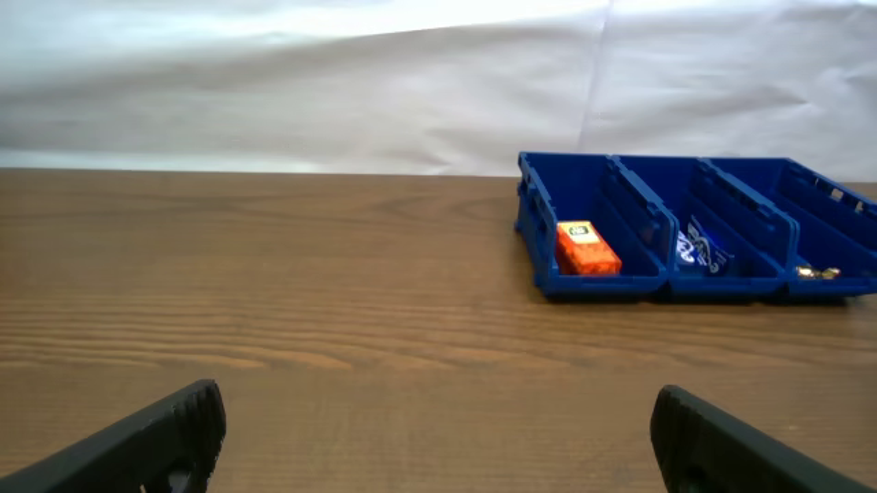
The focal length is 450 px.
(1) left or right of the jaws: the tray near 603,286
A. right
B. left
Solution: A. right
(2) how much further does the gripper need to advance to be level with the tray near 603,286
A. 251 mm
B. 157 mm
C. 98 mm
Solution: A. 251 mm
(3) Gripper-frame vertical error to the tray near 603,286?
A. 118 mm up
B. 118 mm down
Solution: B. 118 mm down
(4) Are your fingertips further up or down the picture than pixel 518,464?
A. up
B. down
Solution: A. up
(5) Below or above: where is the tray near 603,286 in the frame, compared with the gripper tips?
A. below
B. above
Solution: B. above
